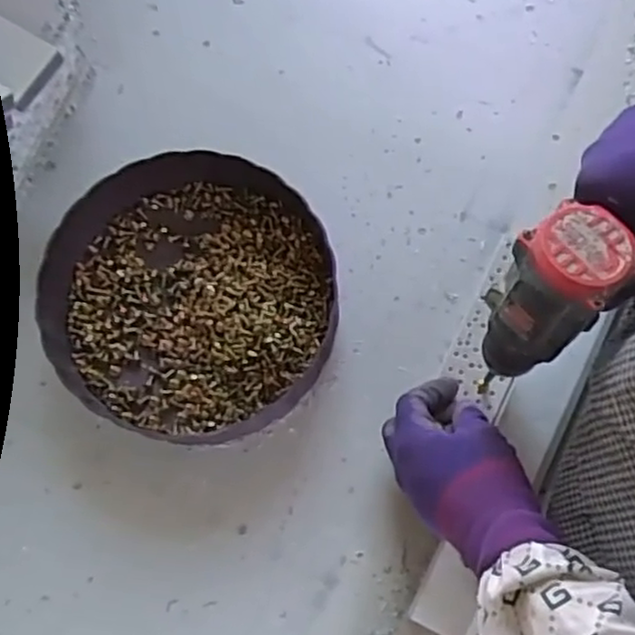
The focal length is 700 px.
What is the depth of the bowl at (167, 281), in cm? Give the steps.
Opposite edges: (35, 300), (338, 300)
True size ≈ 23.4 cm
Size in pixels = 338 − 35 = 303 px
Depth = focal length × true size / size in pixels = 700 × 23.4 / 303 = 54.1 cm
